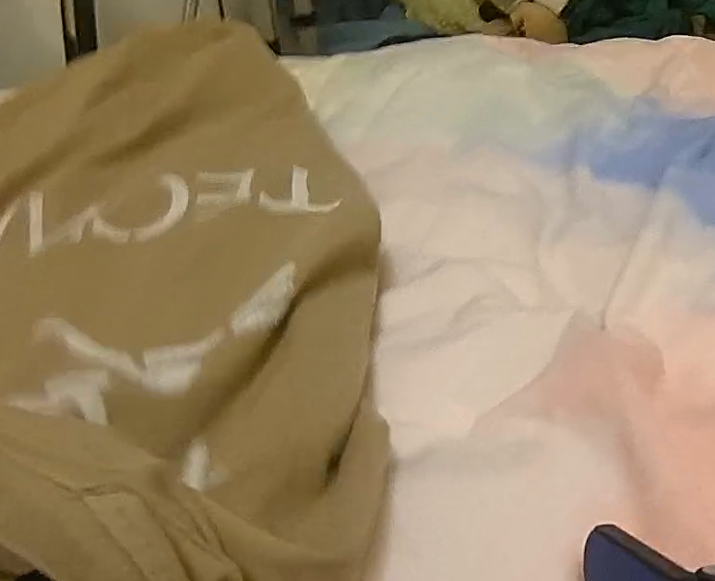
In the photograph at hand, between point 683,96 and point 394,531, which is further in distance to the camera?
point 683,96

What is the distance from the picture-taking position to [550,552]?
0.16m

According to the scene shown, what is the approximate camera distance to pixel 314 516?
16.4 centimetres

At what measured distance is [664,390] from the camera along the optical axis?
210 mm

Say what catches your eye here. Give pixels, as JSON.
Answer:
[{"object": "tan shirt", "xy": [121, 260]}]

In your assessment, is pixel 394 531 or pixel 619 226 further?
pixel 619 226

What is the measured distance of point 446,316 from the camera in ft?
0.82

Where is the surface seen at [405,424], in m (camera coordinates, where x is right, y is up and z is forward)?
(0.015, -0.041, 0.205)

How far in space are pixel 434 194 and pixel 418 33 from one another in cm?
96.8

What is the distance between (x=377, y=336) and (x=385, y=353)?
0.01 meters

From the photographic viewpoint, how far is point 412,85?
445 millimetres

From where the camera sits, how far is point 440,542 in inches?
6.66

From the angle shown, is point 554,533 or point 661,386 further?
point 661,386

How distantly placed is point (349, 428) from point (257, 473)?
0.114 ft

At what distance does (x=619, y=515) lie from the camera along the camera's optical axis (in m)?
0.17

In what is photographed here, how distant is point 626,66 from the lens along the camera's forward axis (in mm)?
447

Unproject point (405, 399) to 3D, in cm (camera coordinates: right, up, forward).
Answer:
(1.5, -3.4, 21.4)

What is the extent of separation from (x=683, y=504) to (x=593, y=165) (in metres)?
0.22
